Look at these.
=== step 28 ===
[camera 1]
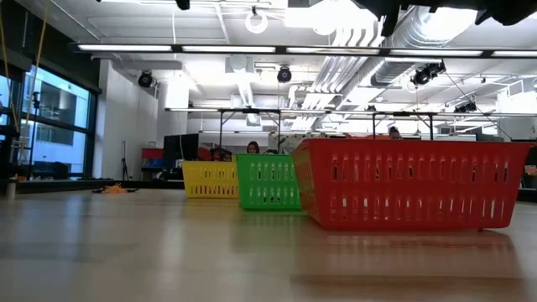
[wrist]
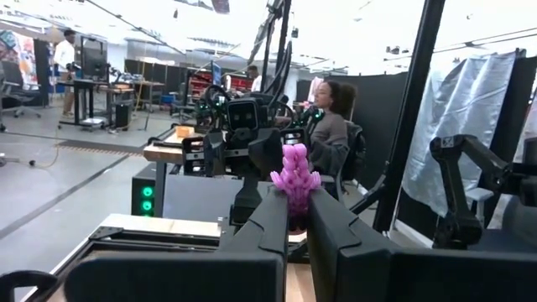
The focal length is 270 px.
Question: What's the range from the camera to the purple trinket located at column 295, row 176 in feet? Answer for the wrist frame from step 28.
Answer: about 0.3 ft

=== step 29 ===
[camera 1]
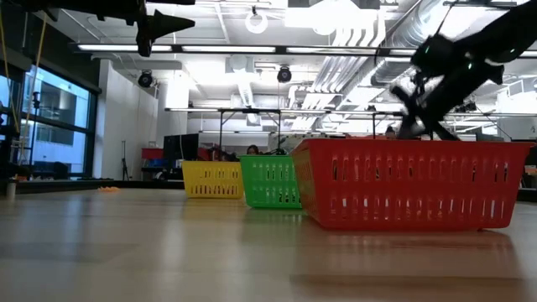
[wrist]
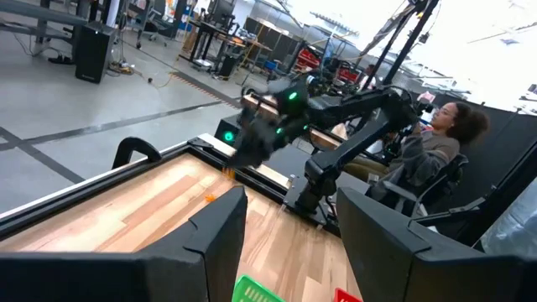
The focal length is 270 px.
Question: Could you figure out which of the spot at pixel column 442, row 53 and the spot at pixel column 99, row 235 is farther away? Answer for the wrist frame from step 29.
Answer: the spot at pixel column 442, row 53

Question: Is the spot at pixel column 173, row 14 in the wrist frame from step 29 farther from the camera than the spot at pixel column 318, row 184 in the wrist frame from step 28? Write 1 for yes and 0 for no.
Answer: 1

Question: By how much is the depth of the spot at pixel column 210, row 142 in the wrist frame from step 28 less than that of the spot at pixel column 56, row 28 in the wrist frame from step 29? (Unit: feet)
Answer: 10.3 ft

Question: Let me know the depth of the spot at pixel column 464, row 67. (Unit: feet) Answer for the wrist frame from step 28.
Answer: about 7.6 ft

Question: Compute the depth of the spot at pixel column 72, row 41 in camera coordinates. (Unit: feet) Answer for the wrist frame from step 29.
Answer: about 11.1 ft

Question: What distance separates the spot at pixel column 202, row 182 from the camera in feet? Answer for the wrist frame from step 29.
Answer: about 2.2 ft

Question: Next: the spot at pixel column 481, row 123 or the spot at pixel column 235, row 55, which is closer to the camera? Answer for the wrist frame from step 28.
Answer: the spot at pixel column 481, row 123

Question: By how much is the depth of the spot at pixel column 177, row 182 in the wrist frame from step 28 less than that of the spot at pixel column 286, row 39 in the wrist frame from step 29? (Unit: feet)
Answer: 11.8 ft

